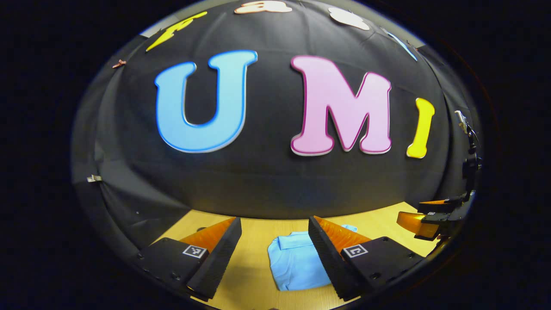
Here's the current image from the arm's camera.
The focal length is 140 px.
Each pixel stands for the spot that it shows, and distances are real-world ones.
How far is it from the point at (248, 220) over to the point at (312, 102)? 48.0 centimeters.
In this image, is the point at (248, 220) over 100 centimeters away from the camera? Reply YES or NO. NO.
Quick one: depth of the point at (274, 153)? 33.4 centimeters.
Quick one: depth of the point at (312, 102)? 28.8 centimeters.
